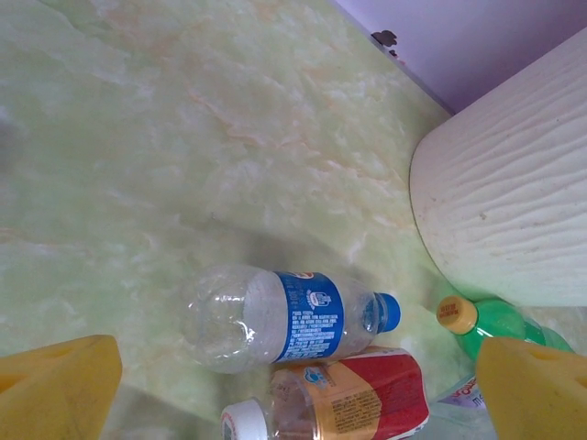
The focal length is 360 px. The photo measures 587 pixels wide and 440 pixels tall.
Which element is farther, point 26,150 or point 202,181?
point 202,181

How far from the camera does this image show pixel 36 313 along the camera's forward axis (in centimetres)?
19.3

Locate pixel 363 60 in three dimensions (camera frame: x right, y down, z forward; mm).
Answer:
(79, -180, 404)

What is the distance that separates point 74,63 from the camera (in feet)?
0.787

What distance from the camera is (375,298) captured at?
253mm

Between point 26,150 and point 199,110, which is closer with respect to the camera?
point 26,150

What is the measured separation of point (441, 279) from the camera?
1.205 ft

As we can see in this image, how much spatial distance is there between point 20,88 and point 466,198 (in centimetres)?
33.9

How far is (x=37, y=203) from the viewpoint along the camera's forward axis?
0.207 m

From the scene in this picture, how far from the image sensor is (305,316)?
0.690 ft

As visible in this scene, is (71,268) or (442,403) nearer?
(71,268)

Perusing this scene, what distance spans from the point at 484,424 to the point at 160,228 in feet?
0.920

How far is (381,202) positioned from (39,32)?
29.8 centimetres

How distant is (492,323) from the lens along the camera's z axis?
31.3 centimetres

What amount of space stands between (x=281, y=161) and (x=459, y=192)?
0.529 feet

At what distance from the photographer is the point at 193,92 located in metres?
0.281

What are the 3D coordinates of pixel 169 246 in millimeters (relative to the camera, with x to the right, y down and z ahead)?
(-82, 18, 239)

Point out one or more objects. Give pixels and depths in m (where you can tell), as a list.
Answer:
- amber bottle (358, 398): 0.214 m
- clear bottle (284, 316)
